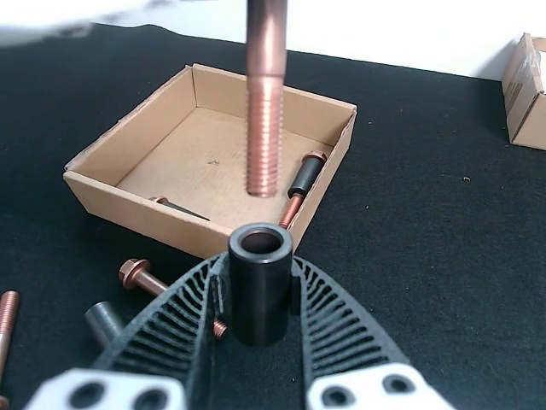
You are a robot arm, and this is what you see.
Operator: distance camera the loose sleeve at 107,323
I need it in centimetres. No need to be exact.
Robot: ~21 centimetres.
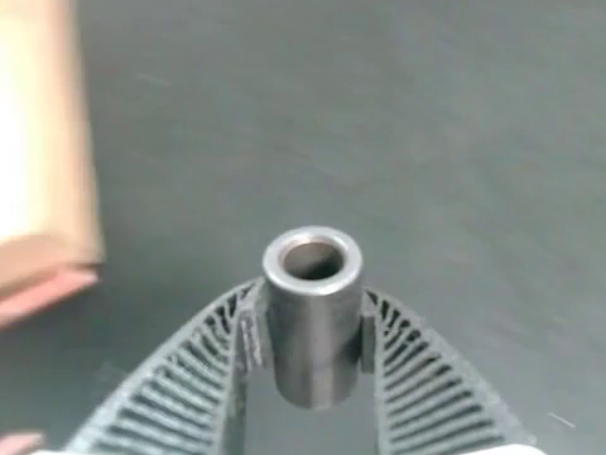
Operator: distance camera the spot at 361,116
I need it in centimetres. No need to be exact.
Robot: ~25 centimetres.
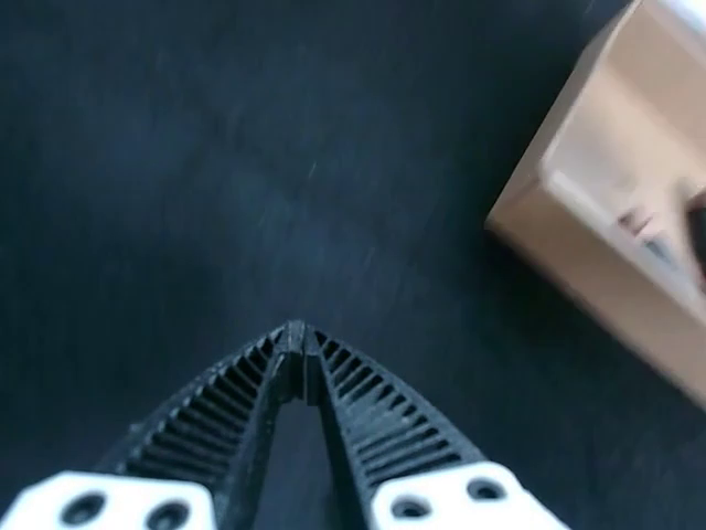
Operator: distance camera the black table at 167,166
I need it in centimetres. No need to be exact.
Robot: ~18 centimetres.
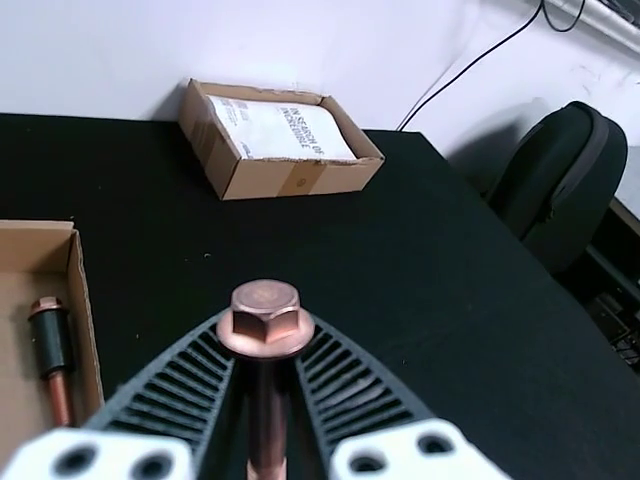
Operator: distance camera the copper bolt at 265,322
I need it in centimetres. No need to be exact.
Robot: ~10 centimetres.
